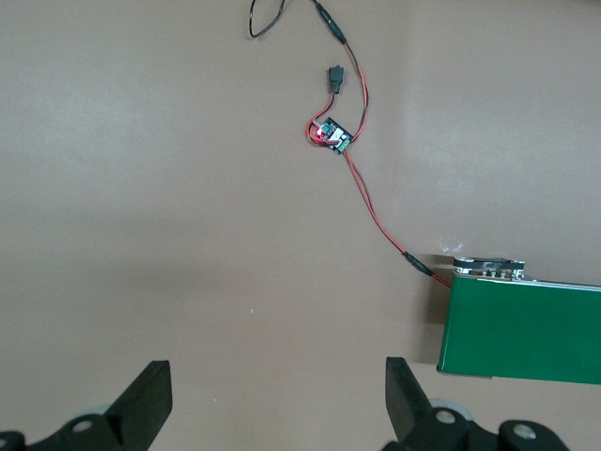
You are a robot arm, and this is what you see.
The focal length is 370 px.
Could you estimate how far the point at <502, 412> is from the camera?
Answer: 63.3 cm
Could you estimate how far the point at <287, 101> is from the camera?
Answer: 55.3 cm
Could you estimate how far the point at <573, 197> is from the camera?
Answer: 58.5 cm
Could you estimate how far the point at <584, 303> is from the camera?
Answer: 53.5 cm
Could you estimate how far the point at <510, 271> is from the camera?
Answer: 55.2 cm
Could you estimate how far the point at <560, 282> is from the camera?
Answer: 60.4 cm
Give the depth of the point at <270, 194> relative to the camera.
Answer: 57.2 cm
